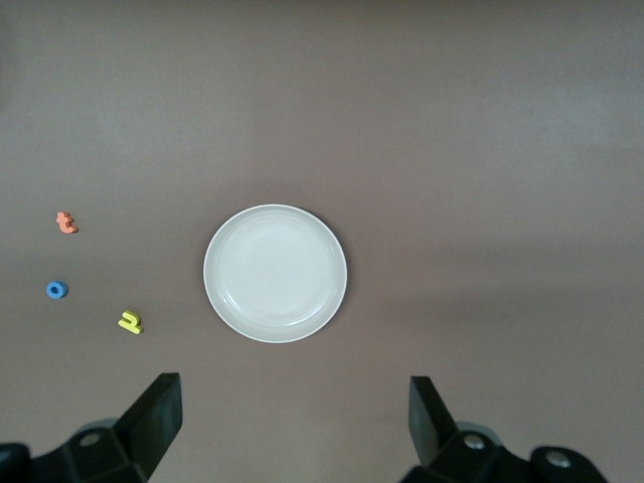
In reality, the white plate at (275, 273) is 19.9 cm wide.
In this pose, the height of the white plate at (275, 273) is 1.8 cm.
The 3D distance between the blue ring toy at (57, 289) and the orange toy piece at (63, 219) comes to 10.5 cm.
